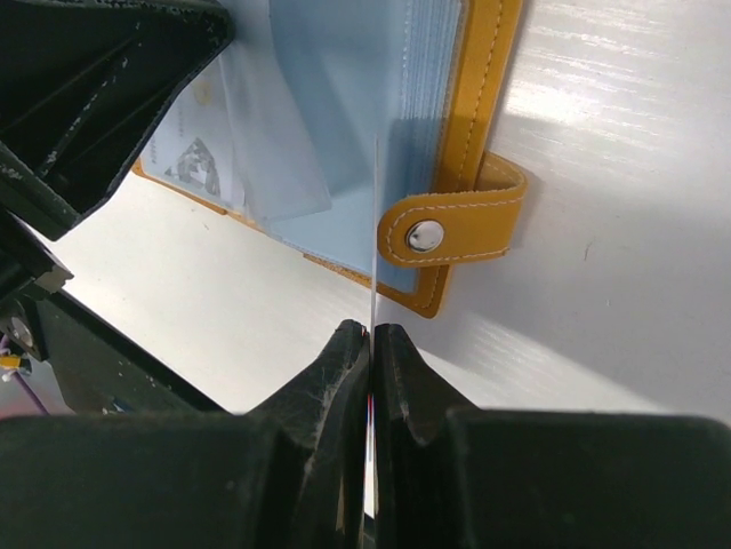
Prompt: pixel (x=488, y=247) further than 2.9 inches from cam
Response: yes

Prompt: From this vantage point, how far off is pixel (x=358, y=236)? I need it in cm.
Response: Pixel (x=358, y=236) sits about 16.9 centimetres away.

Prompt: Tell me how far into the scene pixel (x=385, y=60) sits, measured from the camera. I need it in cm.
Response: Roughly 13.8 centimetres.

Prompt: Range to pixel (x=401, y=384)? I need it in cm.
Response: Looks like 9.4 centimetres.

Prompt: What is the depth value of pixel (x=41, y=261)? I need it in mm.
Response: The depth is 124 millimetres.

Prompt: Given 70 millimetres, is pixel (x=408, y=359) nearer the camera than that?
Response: no

